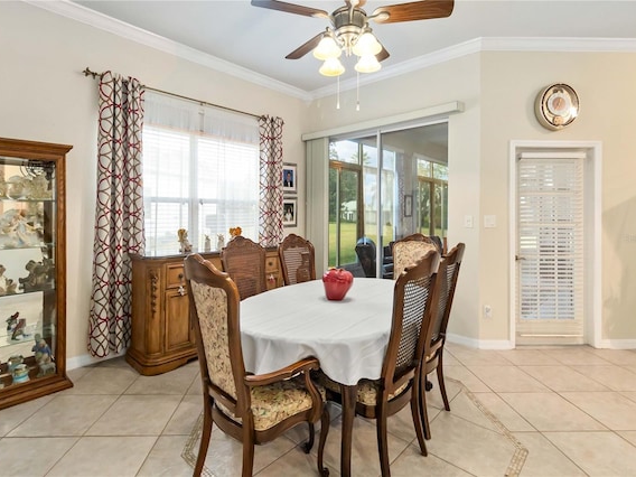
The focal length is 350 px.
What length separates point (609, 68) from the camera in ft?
11.3

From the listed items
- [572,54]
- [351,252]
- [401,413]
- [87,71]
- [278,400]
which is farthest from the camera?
[351,252]

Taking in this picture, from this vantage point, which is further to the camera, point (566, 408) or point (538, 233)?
point (538, 233)

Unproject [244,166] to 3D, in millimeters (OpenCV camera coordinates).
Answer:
(-854, -837, 4070)

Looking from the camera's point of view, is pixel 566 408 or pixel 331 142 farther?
pixel 331 142

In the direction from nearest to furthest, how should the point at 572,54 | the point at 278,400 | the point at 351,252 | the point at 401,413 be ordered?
the point at 278,400 → the point at 401,413 → the point at 572,54 → the point at 351,252

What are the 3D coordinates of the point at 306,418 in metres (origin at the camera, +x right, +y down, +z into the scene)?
(-0.05, 0.79, 1.56)

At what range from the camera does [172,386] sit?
2.63 meters

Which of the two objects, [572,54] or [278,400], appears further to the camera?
[572,54]

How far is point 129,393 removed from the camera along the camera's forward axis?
8.23 feet

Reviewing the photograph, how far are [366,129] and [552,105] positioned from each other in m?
1.82

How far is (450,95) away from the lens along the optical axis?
143 inches

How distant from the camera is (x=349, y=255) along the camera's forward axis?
4662 millimetres

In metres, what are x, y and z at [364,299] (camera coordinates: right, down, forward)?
(0.29, 0.38, 2.22)

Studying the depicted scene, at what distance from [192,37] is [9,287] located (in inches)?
101

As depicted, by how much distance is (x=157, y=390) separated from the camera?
8.45ft

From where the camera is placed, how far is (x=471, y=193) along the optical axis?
11.5 ft

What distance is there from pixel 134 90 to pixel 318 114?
7.88 feet

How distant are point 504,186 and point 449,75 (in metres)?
1.25

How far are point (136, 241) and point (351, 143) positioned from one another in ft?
9.28

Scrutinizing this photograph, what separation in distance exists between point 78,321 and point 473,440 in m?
3.03

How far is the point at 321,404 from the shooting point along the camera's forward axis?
1585mm

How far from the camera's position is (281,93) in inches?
176
